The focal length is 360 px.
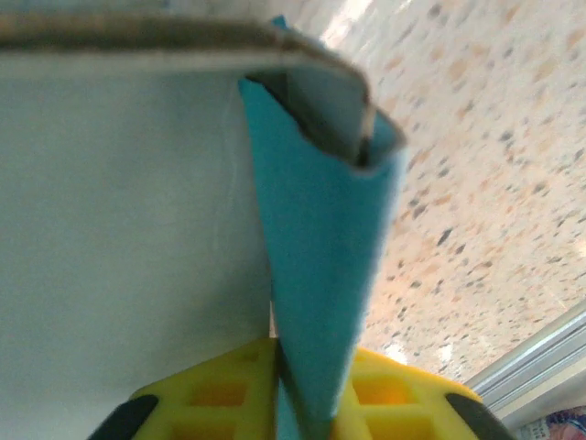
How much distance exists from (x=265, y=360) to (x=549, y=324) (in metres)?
0.135

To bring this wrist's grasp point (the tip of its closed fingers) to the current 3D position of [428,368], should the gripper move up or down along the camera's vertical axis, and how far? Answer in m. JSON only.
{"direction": "down", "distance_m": 0.024}

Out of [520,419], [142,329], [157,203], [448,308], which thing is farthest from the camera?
[520,419]

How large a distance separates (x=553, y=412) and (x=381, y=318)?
24.0 centimetres

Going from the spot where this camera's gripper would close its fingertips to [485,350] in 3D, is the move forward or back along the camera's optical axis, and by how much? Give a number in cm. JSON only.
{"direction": "forward", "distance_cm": 5.6}

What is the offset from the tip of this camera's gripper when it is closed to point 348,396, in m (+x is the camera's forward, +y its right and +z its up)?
(-0.030, 0.008, 0.004)

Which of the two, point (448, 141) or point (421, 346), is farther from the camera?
point (421, 346)

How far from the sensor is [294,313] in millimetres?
66

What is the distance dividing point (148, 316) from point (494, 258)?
0.093 metres

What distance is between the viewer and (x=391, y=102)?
0.198 ft

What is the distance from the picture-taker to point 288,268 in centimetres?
6.4

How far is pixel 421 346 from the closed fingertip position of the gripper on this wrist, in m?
0.058

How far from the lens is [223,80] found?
0.169 ft

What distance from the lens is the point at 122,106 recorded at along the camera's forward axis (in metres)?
0.049

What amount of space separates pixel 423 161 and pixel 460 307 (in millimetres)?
67

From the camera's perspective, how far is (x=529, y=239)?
0.331ft

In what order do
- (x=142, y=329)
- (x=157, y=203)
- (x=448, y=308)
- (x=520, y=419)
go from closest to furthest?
(x=157, y=203)
(x=142, y=329)
(x=448, y=308)
(x=520, y=419)

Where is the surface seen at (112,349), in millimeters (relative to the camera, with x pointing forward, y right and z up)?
(83, -43, -29)

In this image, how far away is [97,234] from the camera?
62mm

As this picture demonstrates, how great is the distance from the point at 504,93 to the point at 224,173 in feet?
0.173

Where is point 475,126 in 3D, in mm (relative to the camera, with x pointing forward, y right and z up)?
(69, 35, 19)

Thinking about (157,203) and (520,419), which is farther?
(520,419)

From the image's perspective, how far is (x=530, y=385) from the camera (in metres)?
0.202

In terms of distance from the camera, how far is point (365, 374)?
7.1 centimetres

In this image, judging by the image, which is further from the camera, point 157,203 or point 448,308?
point 448,308

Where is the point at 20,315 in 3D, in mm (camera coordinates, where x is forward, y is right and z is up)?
(69, -53, -18)

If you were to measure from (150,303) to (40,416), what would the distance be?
50 millimetres
